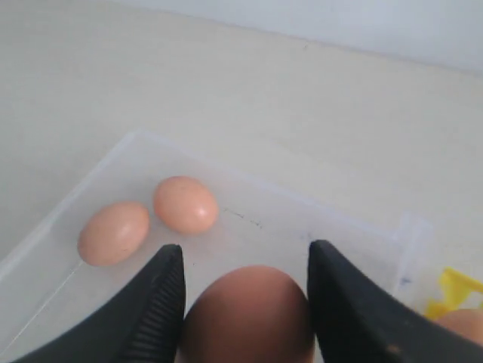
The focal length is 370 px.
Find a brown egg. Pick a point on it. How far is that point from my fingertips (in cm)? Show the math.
Where the fingertips would meet: pixel (245, 271), depth ~ 12.0 cm
Brown egg: pixel (116, 231), depth ~ 27.9 cm
Ahead = object depth - fingertip depth = 27.9 - 12.0 = 15.9 cm
Right of the fingertips ~ -9.4 cm
Down from the fingertips ~ 1.4 cm
Distance = sqrt(ahead**2 + right**2 + down**2) = sqrt(15.9**2 + (-9.4)**2 + 1.4**2) = 18.5 cm
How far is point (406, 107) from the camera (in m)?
0.369
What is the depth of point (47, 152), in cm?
39.8
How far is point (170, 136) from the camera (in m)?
0.388
